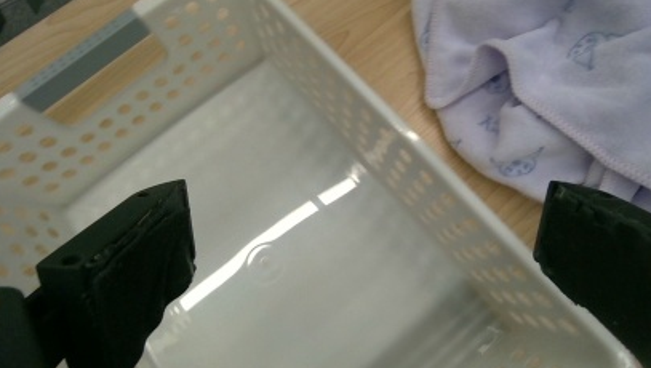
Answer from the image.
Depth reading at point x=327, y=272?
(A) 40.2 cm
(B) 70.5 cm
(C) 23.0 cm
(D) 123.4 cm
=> (C)
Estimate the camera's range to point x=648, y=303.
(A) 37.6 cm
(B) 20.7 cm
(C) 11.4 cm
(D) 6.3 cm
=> (D)
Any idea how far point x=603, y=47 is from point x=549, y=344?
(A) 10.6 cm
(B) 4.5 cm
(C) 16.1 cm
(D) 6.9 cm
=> (C)
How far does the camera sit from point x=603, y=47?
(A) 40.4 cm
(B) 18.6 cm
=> (B)
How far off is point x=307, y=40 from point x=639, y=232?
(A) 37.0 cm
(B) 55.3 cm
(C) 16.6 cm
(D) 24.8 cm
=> (C)
